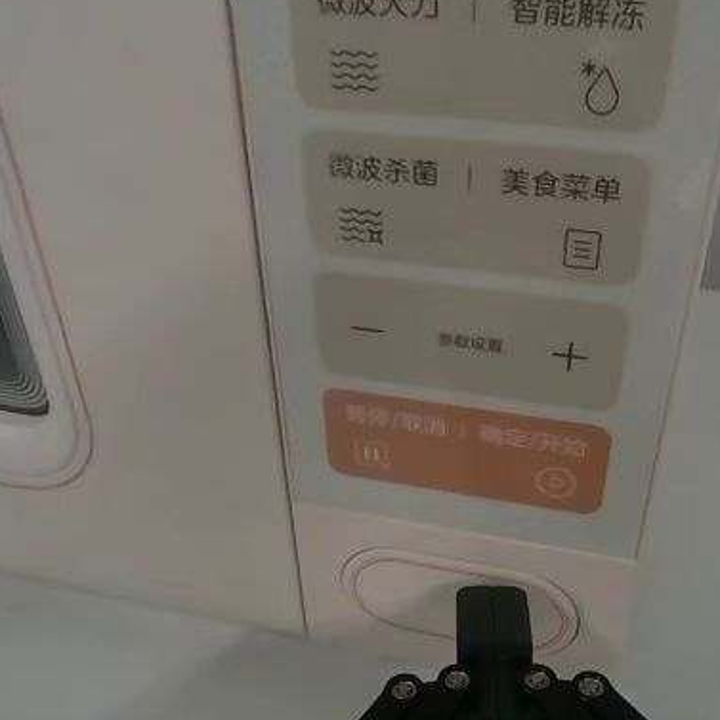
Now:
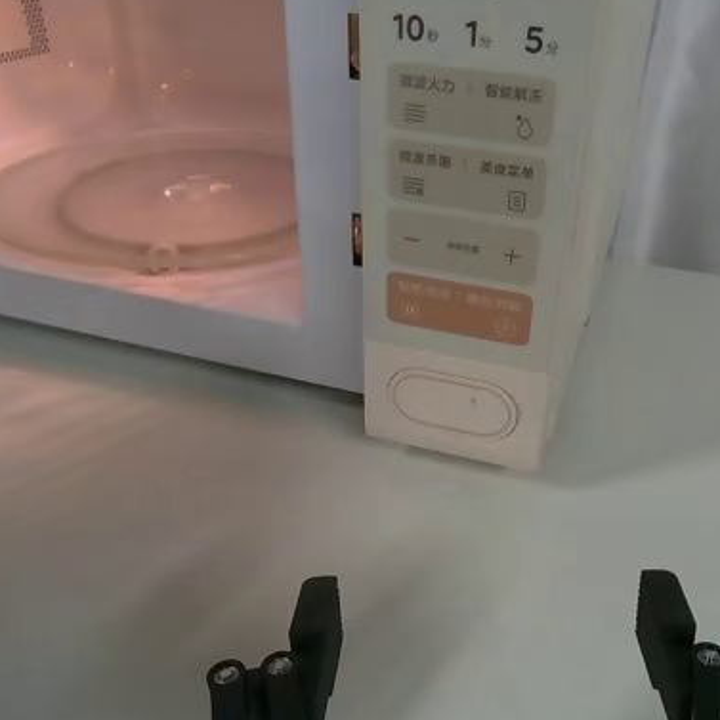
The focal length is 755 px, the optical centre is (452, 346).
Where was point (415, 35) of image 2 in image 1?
out of view
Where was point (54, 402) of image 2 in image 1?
out of view
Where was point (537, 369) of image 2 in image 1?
[616, 550]
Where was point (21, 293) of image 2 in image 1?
out of view
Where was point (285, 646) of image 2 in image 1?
out of view
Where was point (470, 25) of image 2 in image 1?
out of view
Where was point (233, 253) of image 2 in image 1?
hidden
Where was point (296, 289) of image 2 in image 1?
hidden
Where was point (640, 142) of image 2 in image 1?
hidden
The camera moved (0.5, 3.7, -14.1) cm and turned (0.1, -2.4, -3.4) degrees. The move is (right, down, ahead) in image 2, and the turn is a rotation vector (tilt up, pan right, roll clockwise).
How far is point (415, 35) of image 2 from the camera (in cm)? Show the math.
Same point in image 1: out of view, so can't triangulate
Depth ≈ 24.7 cm
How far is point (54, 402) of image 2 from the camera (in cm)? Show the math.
Same point in image 1: out of view, so can't triangulate
Depth ≈ 37.3 cm
